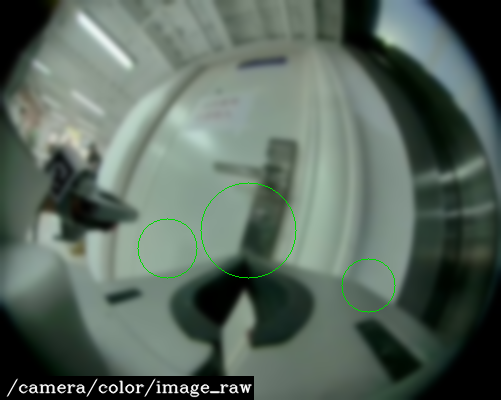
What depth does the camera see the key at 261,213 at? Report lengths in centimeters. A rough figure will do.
25
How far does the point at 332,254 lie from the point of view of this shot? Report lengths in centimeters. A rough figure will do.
16
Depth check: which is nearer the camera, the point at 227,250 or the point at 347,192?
point at 347,192
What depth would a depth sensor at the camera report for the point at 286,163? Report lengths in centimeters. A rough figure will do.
27
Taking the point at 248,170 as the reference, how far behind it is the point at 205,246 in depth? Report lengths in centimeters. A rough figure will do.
6
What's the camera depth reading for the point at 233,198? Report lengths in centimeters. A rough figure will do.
29
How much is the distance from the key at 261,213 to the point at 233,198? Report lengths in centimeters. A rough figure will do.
8
